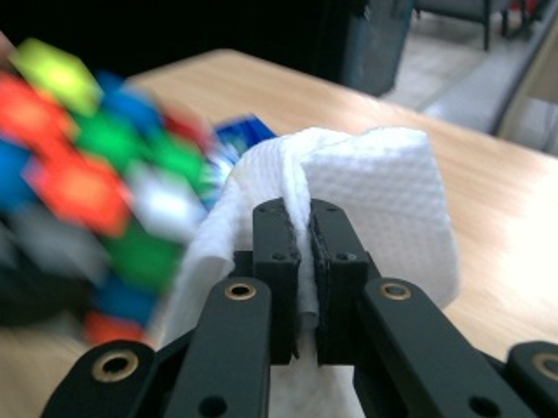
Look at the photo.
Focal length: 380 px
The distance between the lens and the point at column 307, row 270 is 8.6 cm.
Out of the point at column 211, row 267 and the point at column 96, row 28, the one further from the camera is the point at column 96, row 28.
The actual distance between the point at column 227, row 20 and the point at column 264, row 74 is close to 79.9 cm.
